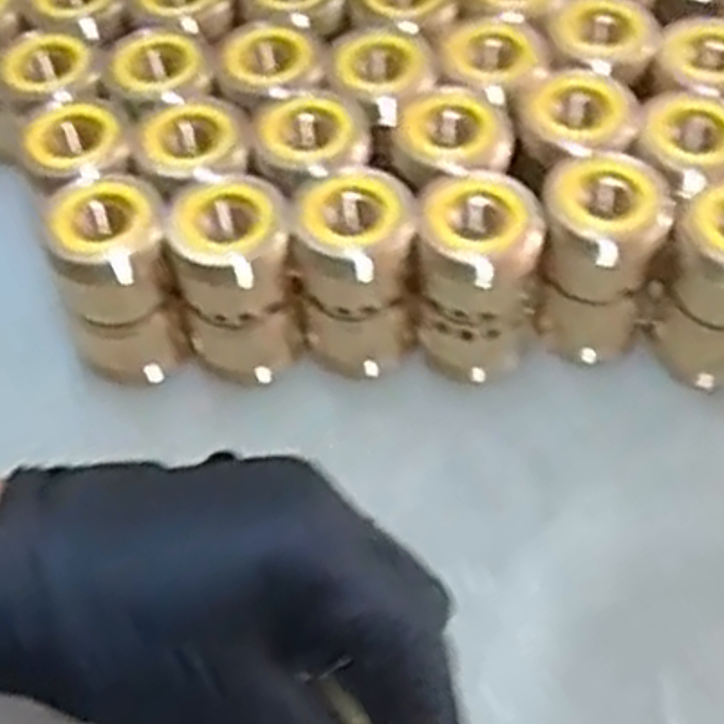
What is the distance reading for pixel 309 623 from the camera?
0.937 ft

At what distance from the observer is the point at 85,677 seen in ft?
0.928

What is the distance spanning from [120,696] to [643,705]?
164 millimetres

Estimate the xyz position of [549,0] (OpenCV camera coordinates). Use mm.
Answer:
(74, -142, 453)

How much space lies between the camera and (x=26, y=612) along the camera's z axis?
0.273m

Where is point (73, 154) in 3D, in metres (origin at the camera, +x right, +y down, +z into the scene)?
(-0.103, -0.074, 0.416)

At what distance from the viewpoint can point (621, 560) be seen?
15.48 inches

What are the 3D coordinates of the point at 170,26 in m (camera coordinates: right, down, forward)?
(-0.075, -0.132, 0.454)

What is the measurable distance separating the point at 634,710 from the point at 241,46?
0.891 ft

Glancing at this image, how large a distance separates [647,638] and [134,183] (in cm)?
22.6

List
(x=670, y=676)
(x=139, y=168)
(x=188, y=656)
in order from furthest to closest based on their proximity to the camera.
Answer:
1. (x=139, y=168)
2. (x=670, y=676)
3. (x=188, y=656)

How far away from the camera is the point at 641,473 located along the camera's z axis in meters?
0.412

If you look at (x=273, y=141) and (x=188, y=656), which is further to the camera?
(x=273, y=141)

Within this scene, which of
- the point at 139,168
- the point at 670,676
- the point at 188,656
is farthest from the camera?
the point at 139,168

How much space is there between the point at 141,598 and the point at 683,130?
253 mm

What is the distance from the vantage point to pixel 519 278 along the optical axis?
0.390 metres

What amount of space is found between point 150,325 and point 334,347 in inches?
2.64

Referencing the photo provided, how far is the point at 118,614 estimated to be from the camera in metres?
0.277

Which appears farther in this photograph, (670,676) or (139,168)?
(139,168)

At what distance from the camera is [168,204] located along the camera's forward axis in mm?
397

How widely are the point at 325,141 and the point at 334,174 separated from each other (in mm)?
20

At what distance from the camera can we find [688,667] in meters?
0.369
